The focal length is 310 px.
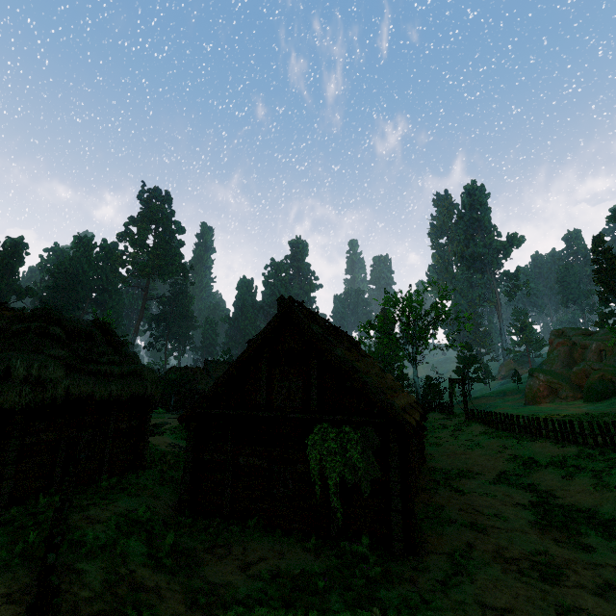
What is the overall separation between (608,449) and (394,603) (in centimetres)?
1540

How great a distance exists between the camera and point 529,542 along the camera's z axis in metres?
9.62

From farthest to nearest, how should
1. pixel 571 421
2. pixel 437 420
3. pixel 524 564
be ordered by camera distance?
pixel 437 420, pixel 571 421, pixel 524 564

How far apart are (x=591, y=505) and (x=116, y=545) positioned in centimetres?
1663

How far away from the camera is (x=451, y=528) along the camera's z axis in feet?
34.3

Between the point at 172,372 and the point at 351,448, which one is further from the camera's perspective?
the point at 172,372

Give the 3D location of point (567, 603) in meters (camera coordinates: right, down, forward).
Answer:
(5.81, 6.61, 6.90)

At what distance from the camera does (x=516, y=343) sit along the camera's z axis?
77.4 m

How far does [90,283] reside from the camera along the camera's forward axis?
7306cm

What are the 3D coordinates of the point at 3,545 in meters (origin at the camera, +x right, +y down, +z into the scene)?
(-6.16, 4.80, 6.23)

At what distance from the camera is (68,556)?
20.0 ft

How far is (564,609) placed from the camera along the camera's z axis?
668 cm

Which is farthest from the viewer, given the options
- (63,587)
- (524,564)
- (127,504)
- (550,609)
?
(127,504)

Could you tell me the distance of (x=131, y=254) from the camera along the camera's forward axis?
77750 mm

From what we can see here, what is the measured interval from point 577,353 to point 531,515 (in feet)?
174

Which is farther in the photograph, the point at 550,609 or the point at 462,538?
the point at 462,538

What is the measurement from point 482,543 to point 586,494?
721 cm

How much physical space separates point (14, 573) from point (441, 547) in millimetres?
10248

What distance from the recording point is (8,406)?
28.8 feet

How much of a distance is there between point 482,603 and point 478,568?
59.7 inches

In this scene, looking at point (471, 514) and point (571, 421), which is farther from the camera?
point (571, 421)

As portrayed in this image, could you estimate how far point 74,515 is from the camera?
787cm

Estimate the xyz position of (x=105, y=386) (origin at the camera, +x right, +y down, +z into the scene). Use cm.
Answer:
(-765, 296, 1163)
